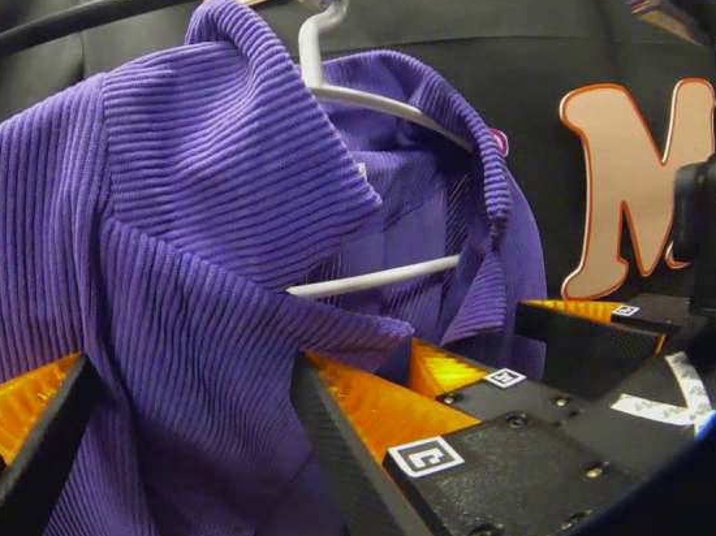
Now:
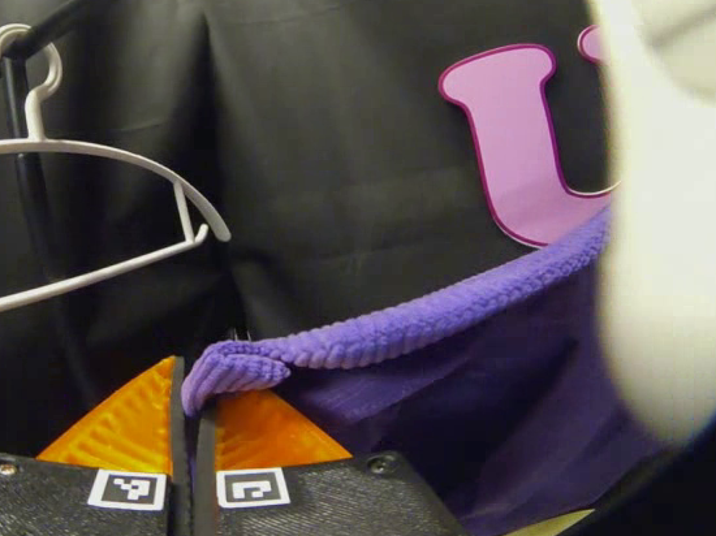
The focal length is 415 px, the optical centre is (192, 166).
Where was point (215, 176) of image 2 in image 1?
hidden
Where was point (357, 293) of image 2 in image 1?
hidden
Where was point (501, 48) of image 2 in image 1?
hidden
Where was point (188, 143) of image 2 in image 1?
hidden
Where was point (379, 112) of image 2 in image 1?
hidden
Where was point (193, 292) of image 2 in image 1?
hidden
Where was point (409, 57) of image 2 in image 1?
hidden
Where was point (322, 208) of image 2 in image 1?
hidden
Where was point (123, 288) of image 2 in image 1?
out of view
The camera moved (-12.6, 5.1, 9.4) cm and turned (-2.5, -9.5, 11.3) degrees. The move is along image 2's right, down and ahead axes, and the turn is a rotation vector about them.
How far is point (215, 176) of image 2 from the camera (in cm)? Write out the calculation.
Same point in image 1: hidden, so can't triangulate
Depth by eye ≈ 58.9 cm
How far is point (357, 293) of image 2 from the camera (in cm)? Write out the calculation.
Same point in image 1: hidden, so can't triangulate
Depth by eye ≈ 49.4 cm
